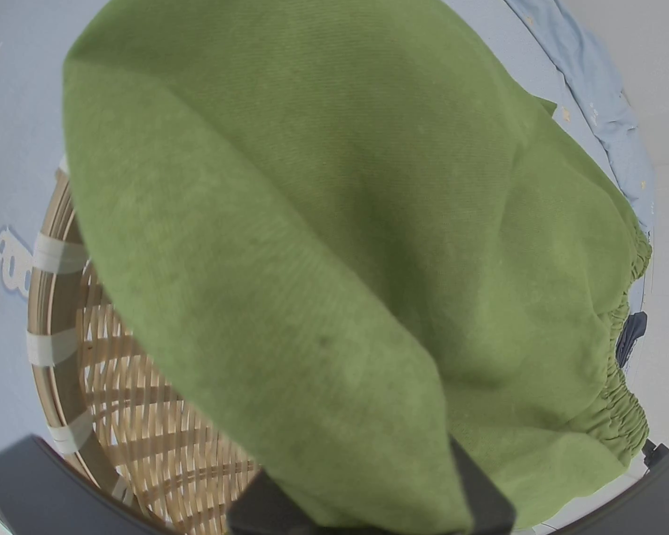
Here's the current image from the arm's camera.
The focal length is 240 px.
**Question:** In this picture, how far from the camera is the surface at (x=532, y=67)? Measure in metres. Roughly is fine.
**Answer:** 0.21

**Question:** From the camera, how far is the surface at (x=500, y=34)? Measure in metres. Roughly is fine.
**Answer:** 0.19

**Question:** what is distance of the surface at (x=529, y=75) to the camera
Measure in metres. Roughly is fine.
**Answer:** 0.20

**Question:** is the surface at (x=565, y=81) closer than 0.13 m to the camera
Yes or no?
**Answer:** no

